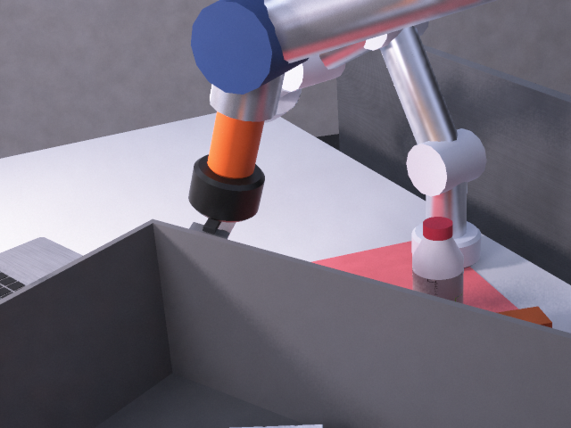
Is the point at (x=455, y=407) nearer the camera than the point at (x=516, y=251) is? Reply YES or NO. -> YES
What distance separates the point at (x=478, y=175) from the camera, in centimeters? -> 114.5 centimetres
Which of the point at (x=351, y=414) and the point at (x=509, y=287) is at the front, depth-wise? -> The point at (x=351, y=414)
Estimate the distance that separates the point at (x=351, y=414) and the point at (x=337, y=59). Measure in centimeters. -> 46.3 centimetres
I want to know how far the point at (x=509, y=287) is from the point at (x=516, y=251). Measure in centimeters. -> 38.2 centimetres
